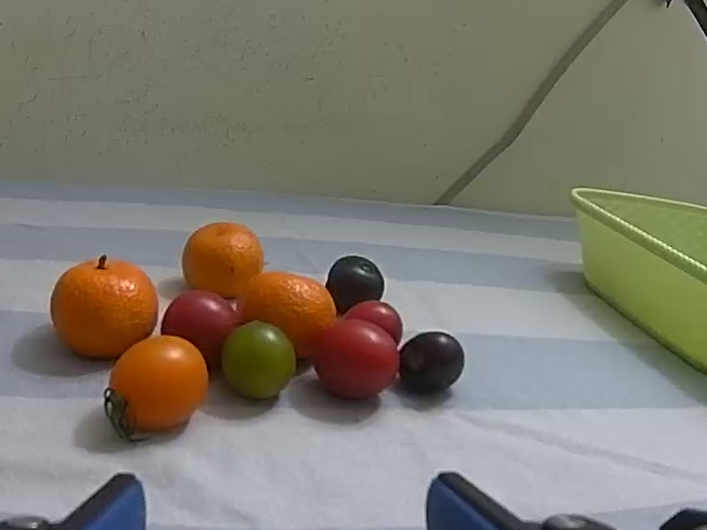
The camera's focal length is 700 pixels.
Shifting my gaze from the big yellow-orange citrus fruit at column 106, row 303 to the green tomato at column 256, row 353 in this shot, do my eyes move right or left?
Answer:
right
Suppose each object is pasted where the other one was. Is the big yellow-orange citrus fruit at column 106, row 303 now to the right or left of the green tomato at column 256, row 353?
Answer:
right
